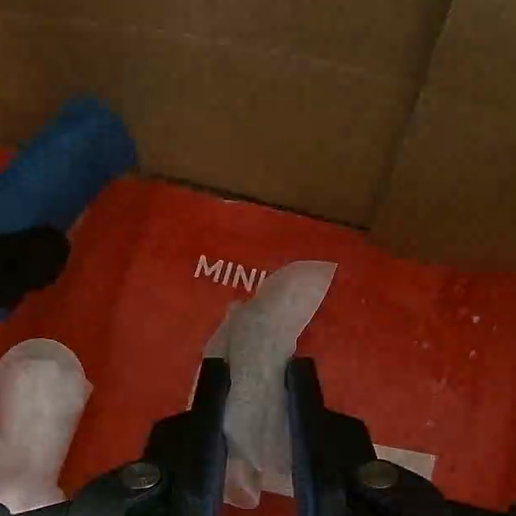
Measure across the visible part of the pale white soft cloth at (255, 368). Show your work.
Actual span ≈ 6.7 cm
Opposite edges: (226, 501), (278, 269)
Span in pixels = sqrt((278 - 226)^2 + (501 - 269)^2) = 238 px
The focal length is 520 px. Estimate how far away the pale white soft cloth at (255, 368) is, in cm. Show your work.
Depth = focal length * actual span / span in pixels = 520 * 6.7 / 238 = 14.6 cm
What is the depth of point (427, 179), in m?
0.12
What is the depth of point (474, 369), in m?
0.14
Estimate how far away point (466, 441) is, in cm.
13.5
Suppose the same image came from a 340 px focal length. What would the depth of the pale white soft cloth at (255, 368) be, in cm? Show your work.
Depth = focal length * actual span / span in pixels = 340 * 6.7 / 238 = 9.6 cm
